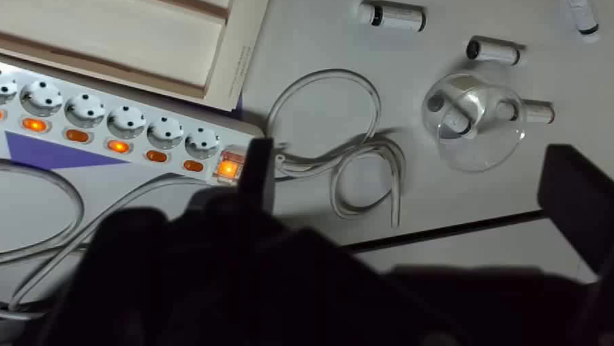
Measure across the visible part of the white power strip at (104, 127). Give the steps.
Physical size: about 8.1 cm
Edges: (98, 154), (116, 84)
Size in pixels = sqrt((116 - 98)^2 + (154 - 84)^2) = 72 px
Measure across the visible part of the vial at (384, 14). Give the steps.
Physical size: about 8.5 cm
Edges: (357, 11), (425, 20)
Size in pixels = sqrt((425 - 357)^2 + (20 - 11)^2) = 69 px
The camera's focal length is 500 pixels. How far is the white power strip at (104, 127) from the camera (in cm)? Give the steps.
Distance = focal length * physical size / size in pixels = 500 * 8.1 / 72 = 56.2 cm
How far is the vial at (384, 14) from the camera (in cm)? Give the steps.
Distance = focal length * physical size / size in pixels = 500 * 8.5 / 69 = 61.6 cm
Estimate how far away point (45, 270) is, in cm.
62.0
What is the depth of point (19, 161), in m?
0.569
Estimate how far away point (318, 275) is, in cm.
8.6
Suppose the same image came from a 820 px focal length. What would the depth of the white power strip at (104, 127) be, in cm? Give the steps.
Distance = focal length * physical size / size in pixels = 820 * 8.1 / 72 = 92.2 cm
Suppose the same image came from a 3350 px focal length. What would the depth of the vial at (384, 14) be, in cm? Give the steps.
Distance = focal length * physical size / size in pixels = 3350 * 8.5 / 69 = 412.7 cm
